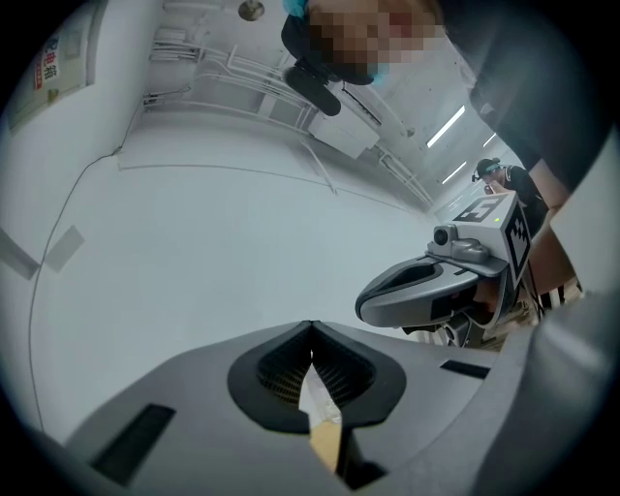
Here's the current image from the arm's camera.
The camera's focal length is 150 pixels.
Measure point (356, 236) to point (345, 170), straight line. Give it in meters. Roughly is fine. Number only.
1.34
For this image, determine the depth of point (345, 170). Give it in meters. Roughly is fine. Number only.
1.95
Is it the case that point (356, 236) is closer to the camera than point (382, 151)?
yes
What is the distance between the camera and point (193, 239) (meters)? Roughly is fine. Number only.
0.52
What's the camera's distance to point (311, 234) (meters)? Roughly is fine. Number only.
0.87
